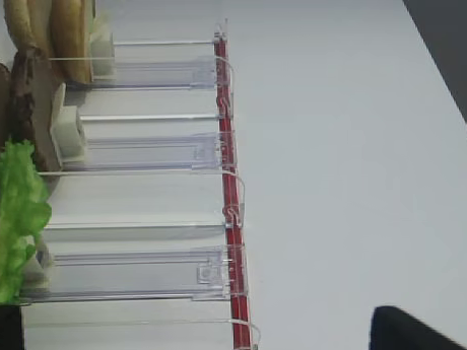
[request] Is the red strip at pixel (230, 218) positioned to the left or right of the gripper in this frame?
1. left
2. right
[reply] 2.
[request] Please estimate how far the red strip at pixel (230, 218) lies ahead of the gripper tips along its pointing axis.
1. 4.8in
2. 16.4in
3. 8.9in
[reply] 3.
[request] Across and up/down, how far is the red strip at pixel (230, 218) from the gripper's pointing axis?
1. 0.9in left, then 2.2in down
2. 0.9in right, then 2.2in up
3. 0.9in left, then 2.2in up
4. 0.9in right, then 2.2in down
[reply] 4.
